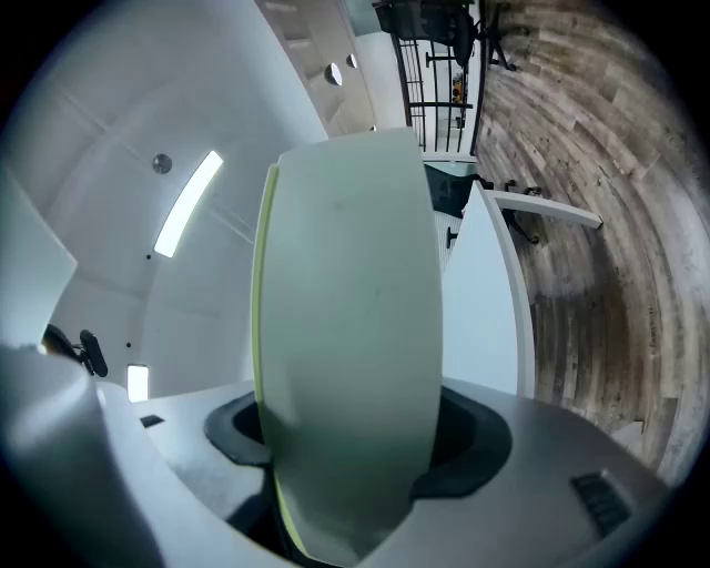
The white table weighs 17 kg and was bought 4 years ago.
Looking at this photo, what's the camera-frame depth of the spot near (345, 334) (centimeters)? 6 cm.
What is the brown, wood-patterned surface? The floor.
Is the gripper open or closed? The gripper is open, with its jaws apart around a pale object.
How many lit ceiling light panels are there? There are two lit ceiling light panels.
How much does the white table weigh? The white table weighs 17 kg.
